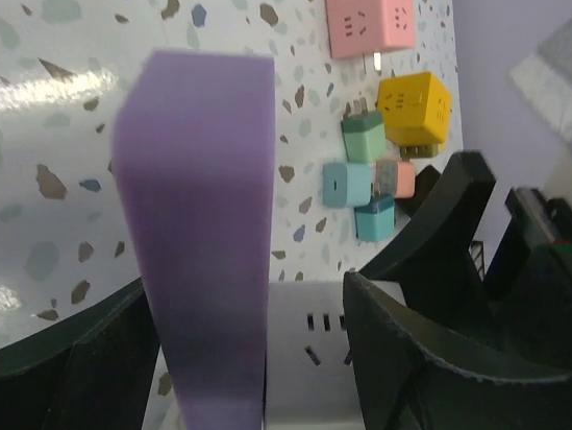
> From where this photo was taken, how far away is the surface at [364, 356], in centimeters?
11.8
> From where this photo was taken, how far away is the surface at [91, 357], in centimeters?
8.3
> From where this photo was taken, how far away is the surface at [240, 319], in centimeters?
9.8
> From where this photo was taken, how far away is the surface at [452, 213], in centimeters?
15.6
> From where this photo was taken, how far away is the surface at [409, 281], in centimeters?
18.1
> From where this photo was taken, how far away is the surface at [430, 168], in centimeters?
47.5
